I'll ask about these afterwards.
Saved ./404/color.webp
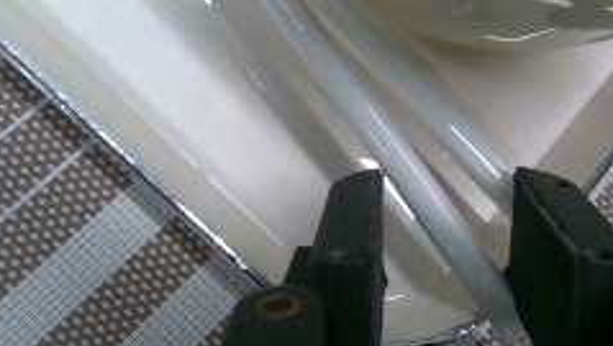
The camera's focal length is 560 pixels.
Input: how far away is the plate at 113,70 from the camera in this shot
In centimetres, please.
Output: 12.7
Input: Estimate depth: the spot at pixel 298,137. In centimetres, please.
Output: 12.7
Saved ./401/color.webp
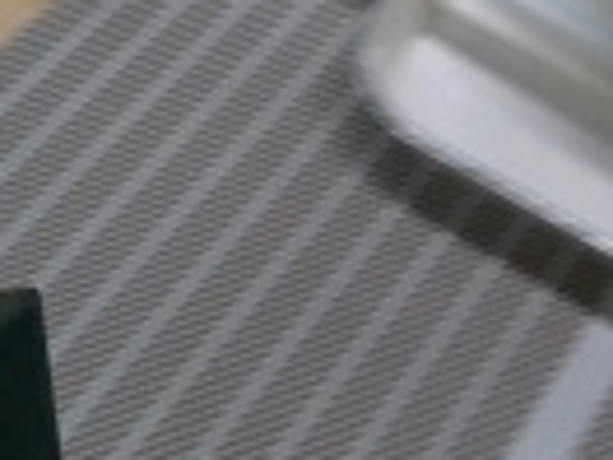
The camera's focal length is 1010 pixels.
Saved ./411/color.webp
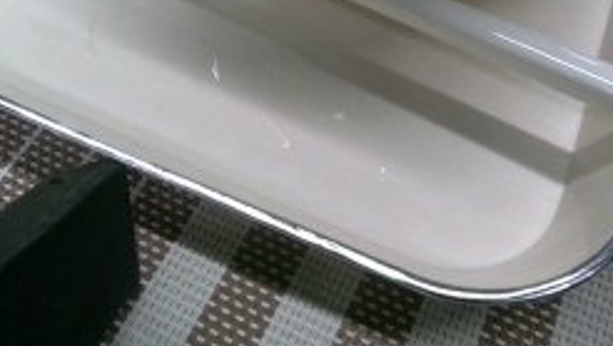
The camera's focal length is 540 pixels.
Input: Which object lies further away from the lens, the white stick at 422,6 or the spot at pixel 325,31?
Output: spot at pixel 325,31
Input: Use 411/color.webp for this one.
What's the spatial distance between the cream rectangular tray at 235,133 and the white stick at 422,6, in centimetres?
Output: 4.4
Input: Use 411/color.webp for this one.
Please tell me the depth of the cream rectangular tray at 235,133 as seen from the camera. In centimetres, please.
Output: 10.9
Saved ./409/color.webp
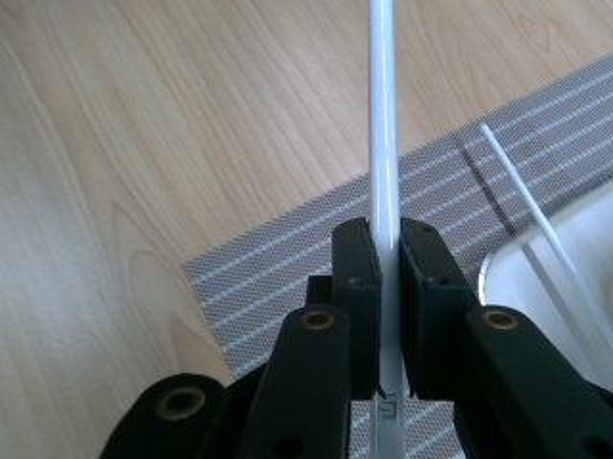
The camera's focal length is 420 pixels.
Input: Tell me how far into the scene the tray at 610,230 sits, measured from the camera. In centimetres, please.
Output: 22.3
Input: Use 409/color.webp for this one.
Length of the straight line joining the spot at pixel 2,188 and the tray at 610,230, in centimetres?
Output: 34.2
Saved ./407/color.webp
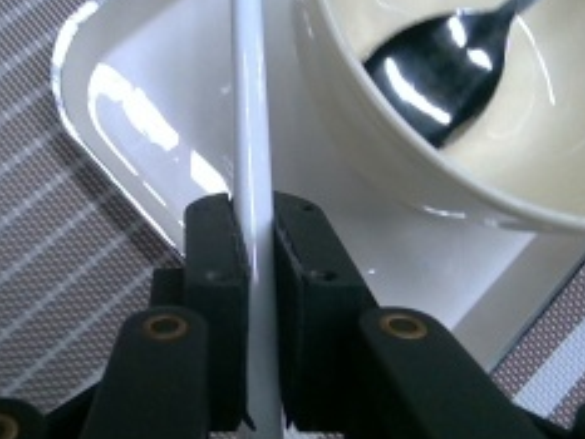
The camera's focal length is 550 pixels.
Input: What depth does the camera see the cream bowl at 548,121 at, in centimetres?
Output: 18.4
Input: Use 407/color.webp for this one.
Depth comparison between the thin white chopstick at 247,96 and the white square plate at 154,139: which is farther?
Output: white square plate
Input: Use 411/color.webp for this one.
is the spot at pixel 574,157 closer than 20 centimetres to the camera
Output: Yes.
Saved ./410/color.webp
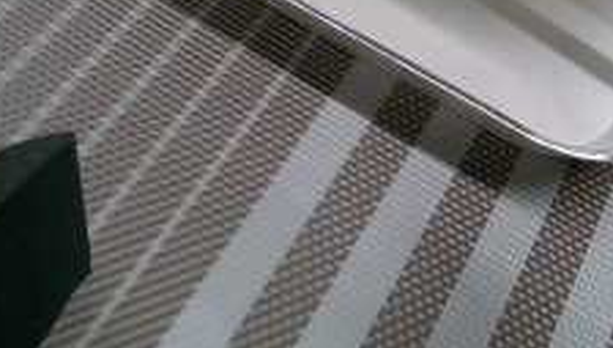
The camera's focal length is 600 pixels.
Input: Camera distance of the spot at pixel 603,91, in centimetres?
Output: 14.6
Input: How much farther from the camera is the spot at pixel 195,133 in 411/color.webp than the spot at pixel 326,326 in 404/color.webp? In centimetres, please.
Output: 4.1
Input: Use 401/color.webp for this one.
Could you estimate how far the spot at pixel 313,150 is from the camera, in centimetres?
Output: 23.7
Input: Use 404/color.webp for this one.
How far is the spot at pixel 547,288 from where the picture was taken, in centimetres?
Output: 7.7
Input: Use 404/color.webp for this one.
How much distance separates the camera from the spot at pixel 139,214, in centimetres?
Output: 12.5
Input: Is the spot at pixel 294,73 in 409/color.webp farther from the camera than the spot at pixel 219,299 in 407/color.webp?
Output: Yes.
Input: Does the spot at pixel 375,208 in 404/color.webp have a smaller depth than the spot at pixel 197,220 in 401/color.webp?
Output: Yes.
